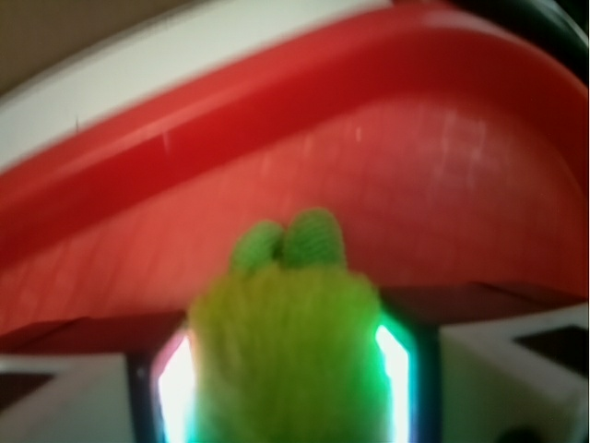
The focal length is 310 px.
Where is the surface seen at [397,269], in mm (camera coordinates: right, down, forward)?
(28, 10, 72)

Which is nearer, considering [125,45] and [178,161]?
[178,161]

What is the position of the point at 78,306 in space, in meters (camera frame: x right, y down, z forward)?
(-0.050, 0.020, 0.073)

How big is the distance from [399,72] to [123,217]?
0.081m

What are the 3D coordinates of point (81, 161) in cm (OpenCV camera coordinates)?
(-4.5, -1.4, 6.6)

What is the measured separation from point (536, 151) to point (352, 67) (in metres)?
0.055

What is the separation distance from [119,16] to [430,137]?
107mm

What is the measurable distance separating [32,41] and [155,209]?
7.6 centimetres

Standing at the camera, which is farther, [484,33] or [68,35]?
[68,35]

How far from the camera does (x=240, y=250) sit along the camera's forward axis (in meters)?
0.073

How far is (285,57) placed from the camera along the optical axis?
6.9 centimetres

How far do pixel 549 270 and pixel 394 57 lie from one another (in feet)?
0.215

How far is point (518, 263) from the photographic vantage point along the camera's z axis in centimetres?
7.1

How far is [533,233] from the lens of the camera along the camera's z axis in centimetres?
7.2

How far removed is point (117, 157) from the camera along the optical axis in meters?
0.068

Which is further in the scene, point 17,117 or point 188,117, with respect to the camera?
point 17,117

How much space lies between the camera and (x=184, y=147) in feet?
0.237

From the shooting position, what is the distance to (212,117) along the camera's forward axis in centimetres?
7.0

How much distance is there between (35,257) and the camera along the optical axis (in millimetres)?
76

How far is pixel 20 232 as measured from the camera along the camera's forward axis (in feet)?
0.232

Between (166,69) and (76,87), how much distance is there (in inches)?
1.25
